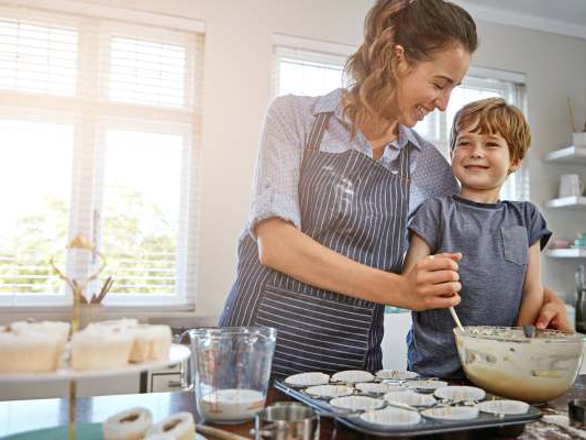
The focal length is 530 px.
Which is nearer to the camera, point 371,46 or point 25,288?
point 371,46

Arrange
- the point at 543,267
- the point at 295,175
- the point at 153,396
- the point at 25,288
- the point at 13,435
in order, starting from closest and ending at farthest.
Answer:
the point at 13,435
the point at 153,396
the point at 295,175
the point at 25,288
the point at 543,267

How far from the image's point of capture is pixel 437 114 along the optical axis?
3685 millimetres

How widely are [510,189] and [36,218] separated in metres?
3.06

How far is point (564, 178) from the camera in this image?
3.66 metres

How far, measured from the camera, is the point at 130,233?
298 cm

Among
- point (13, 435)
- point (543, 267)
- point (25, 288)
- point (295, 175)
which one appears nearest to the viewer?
point (13, 435)

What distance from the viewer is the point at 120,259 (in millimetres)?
2975

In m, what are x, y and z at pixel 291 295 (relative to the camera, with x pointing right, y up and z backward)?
(0.00, -0.17, -1.19)

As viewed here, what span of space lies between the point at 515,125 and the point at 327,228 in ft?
2.04

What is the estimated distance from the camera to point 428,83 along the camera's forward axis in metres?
1.30

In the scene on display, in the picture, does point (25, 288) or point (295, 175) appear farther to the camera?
point (25, 288)

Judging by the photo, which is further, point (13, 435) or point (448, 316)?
point (448, 316)

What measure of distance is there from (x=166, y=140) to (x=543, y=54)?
277cm

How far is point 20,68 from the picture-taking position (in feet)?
9.39

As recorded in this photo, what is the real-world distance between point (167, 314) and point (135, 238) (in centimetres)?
46

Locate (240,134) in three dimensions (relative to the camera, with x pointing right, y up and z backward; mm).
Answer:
(-306, 495, -3084)

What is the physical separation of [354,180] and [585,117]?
334 centimetres

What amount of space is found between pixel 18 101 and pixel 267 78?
1377 mm

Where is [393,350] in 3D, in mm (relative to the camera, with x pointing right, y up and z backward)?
(579, -754, -3082)

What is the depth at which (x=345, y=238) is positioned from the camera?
1.24 m

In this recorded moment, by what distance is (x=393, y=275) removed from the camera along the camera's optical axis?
106 cm

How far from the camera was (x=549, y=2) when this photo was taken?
358 centimetres
